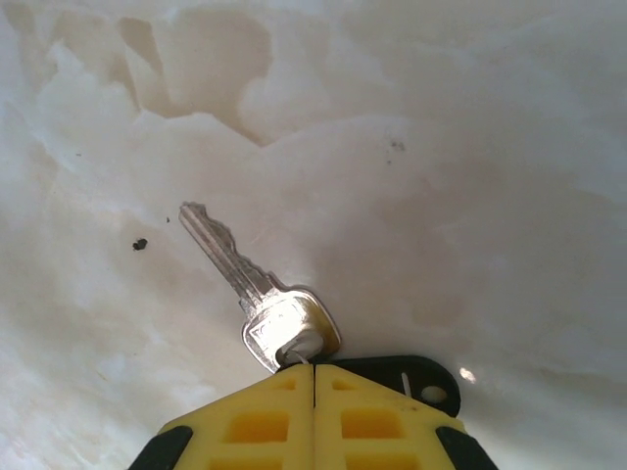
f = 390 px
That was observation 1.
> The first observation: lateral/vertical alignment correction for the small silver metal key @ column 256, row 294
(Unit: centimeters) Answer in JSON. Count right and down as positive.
{"right_cm": -1.5, "down_cm": -1.6}
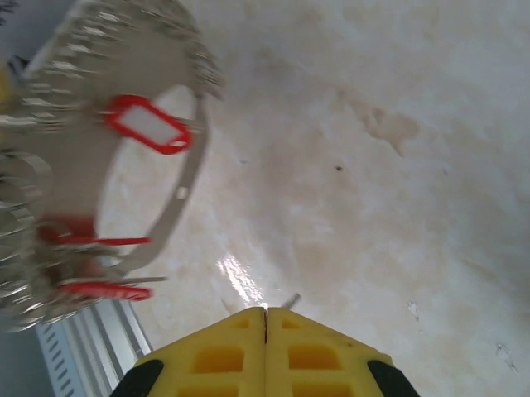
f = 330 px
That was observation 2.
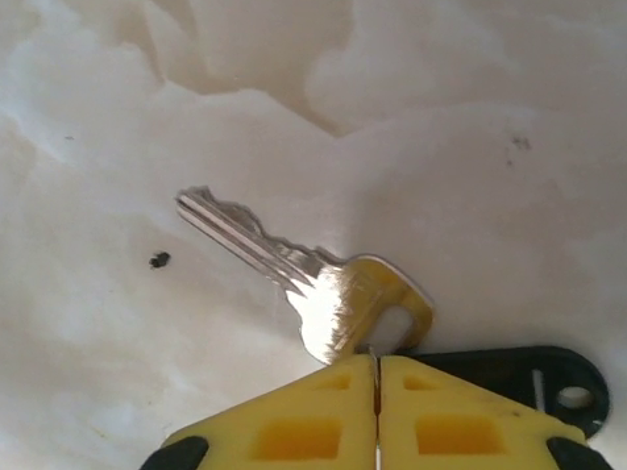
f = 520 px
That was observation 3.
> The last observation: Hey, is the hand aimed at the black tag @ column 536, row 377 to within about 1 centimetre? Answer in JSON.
{"estimate": false}
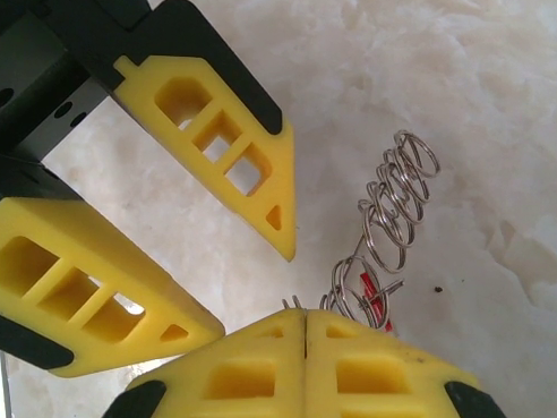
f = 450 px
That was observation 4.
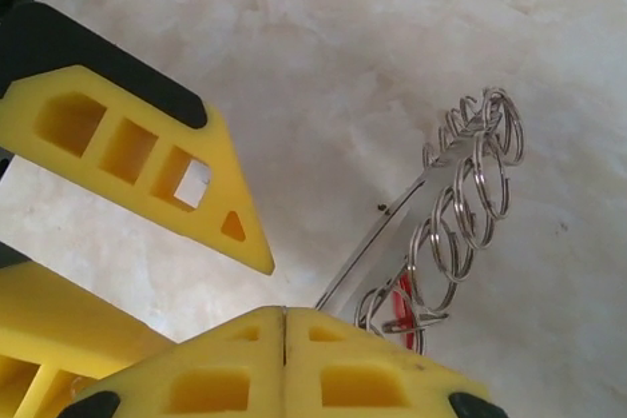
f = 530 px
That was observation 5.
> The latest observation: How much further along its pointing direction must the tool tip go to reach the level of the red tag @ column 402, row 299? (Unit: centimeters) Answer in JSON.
{"estimate_cm": 9.8}
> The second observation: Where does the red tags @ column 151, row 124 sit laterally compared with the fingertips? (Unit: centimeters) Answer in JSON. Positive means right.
{"right_cm": -5.5}
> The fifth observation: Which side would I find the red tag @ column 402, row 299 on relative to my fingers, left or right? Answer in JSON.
{"estimate": "right"}
